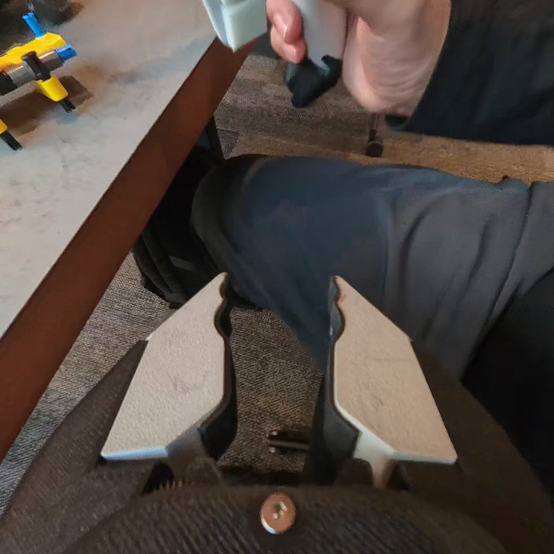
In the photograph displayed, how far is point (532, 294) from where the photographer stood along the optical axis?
0.168 metres

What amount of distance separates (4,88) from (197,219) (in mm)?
155

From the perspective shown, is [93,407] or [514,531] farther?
[93,407]

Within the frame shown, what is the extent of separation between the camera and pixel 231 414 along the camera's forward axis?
0.071m

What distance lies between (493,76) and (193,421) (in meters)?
0.248

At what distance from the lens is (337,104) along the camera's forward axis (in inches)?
50.62

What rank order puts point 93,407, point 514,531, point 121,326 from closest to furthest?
1. point 514,531
2. point 93,407
3. point 121,326

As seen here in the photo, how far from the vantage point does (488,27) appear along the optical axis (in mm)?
182

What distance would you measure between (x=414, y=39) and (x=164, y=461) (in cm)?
21.2

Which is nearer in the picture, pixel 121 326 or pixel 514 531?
pixel 514 531

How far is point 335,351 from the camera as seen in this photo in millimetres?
86

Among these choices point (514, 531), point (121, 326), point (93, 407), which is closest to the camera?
point (514, 531)

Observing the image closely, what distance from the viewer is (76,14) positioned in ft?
0.724

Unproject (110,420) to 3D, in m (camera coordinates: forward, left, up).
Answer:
(0.066, 0.039, -0.034)

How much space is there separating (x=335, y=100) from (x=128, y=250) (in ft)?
4.511

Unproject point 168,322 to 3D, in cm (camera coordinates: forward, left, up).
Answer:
(10.1, 3.7, -1.6)

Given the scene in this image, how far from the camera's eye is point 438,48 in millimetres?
176

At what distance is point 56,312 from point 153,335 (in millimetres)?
60

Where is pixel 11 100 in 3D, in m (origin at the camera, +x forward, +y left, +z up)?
(0.176, 0.145, 0.095)

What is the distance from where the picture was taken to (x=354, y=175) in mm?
269

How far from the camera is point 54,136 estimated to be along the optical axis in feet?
0.523

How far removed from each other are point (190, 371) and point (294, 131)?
1.274 m
